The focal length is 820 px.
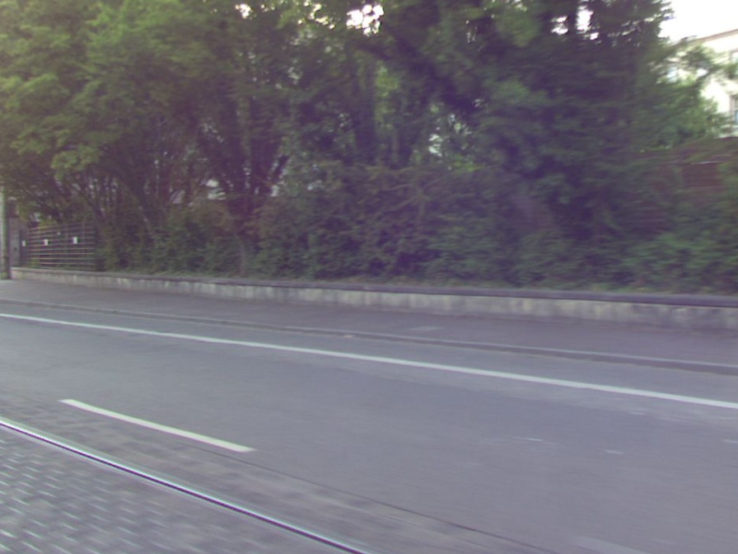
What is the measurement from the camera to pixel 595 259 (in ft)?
48.2

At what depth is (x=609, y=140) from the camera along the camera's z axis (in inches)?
507

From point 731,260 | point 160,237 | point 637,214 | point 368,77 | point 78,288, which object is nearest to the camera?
point 731,260

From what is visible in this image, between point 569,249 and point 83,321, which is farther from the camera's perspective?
point 83,321

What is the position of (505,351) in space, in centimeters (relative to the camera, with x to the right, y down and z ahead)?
(198, 105, 1180)

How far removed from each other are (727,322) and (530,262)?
14.8 ft

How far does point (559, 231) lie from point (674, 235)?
396 cm

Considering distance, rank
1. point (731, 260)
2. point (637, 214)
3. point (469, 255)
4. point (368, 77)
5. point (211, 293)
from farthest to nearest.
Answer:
point (211, 293)
point (368, 77)
point (469, 255)
point (637, 214)
point (731, 260)

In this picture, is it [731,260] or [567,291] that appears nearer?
[731,260]

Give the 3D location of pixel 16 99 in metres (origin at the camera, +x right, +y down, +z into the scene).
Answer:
(-10.09, -5.00, 24.52)

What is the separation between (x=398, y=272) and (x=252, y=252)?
7.14m

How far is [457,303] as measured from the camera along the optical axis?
15639 millimetres

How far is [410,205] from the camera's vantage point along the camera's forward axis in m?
17.7

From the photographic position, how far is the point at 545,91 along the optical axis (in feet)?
44.2

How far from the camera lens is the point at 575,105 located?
46.2ft

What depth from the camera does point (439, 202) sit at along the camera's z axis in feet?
56.5

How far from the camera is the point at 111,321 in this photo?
824 inches

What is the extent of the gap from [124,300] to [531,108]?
17368 millimetres

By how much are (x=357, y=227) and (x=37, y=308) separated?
11412mm

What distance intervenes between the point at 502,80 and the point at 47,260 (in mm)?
31082

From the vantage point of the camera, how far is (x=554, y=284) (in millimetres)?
14934

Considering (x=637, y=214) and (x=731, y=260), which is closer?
(x=731, y=260)

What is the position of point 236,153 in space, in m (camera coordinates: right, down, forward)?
(-3.69, -3.39, 23.46)
